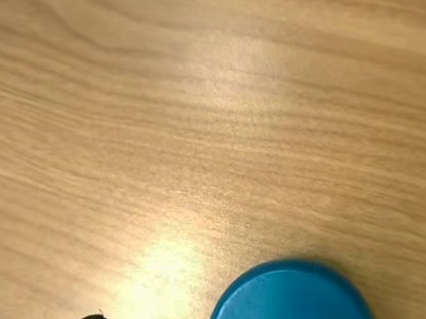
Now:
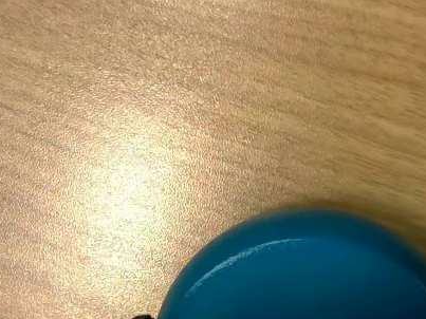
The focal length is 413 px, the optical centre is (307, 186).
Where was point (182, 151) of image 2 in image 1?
[214, 231]
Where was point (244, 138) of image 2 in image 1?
[246, 224]
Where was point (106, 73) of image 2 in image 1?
[177, 192]
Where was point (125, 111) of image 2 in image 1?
[185, 211]
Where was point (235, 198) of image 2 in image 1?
[241, 255]
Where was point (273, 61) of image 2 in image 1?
[261, 184]
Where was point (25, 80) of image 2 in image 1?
[136, 197]
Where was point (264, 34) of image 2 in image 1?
[256, 171]
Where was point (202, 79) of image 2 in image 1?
[225, 194]
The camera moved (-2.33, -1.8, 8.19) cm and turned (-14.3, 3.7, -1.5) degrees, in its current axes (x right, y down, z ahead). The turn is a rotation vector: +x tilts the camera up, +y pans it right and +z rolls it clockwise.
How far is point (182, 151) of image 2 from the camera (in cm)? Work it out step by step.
In image 1: (214, 231)
Lens distortion: small
Without the rotation = (214, 231) rotated by (14.3, -3.7, 1.5) degrees = (185, 124)
Parallax in y = 124 − 151 = -27 px
Pixels from centre = 124 − 186 = -62 px
Depth = (focal length × move down − pixels from centre × move ahead) ÷ parallax = (413 × (-1.8) − (-62) × 8.19) ÷ (-27) = (-743.4 − (-507.78)) ÷ (-27) = -235.62 ÷ (-27) = 8.7 cm
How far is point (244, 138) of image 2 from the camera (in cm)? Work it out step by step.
In image 1: (246, 224)
Lens distortion: small
Without the rotation = (246, 224) rotated by (14.3, -3.7, 1.5) degrees = (218, 118)
Parallax in x = 218 − 244 = -26 px
Pixels from centre = 218 − 307 = -89 px
Depth = (focal length × move right − pixels from centre × move ahead) ÷ parallax = (413 × (-2.33) − (-89) × 8.19) ÷ (-26) = (-962.29 − (-728.91)) ÷ (-26) = -233.38 ÷ (-26) = 9.0 cm
